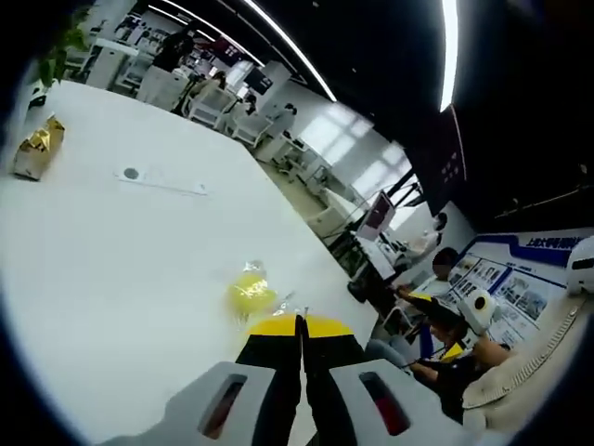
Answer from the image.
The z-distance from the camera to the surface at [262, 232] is 21.7 inches.
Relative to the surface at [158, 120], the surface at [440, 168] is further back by 7.9 inches.
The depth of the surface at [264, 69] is 190.8 inches.
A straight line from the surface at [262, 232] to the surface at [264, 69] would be 263.1 inches long.
